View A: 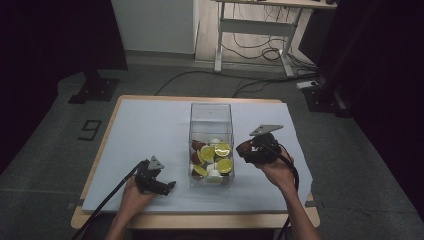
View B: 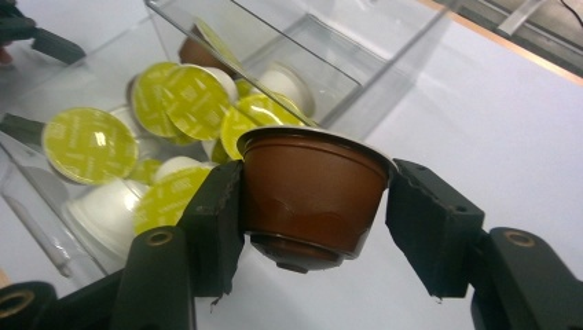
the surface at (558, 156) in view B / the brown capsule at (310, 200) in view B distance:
0.332 m
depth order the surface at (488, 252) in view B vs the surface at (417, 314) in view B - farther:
The surface at (417, 314) in view B
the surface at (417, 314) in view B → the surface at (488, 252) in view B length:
0.188 m
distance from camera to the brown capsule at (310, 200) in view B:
0.077 m
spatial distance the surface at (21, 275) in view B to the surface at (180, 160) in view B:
0.155 m
